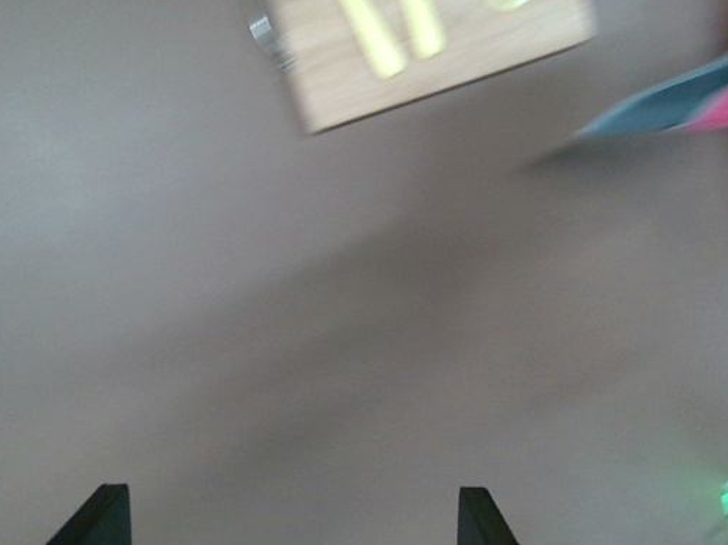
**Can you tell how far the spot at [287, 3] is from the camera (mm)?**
about 520 millimetres

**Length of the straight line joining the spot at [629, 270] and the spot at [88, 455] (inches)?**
about 24.8 inches

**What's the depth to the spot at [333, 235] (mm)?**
about 556 millimetres

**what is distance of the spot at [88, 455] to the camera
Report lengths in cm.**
about 48.8 centimetres

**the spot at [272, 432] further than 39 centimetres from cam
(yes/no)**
yes

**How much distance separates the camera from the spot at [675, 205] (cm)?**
about 70.7 centimetres

